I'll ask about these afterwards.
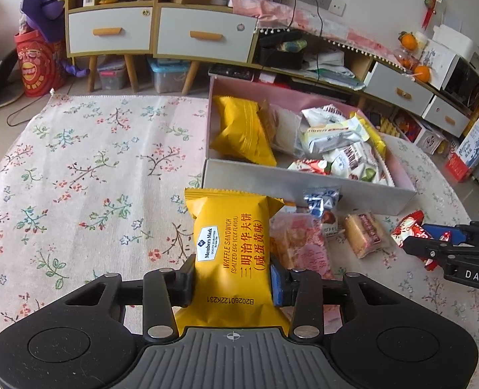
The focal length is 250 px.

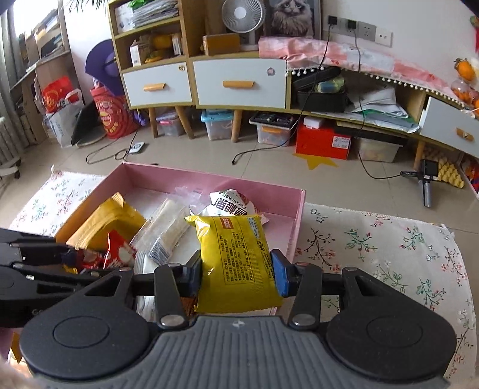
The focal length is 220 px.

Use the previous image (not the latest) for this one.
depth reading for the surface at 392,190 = 0.238 m
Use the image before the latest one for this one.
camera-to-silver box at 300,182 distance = 0.225 m
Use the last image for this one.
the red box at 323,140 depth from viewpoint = 0.830 m
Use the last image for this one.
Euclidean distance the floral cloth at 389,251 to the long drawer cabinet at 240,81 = 0.765 m
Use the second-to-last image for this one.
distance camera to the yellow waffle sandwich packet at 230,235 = 0.130 m
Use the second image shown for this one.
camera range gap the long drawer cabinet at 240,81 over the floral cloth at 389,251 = 0.543 m
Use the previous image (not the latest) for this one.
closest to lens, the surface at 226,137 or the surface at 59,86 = the surface at 226,137
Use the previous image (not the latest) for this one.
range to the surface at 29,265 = 0.147 m
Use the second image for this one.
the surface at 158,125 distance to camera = 1.083 m
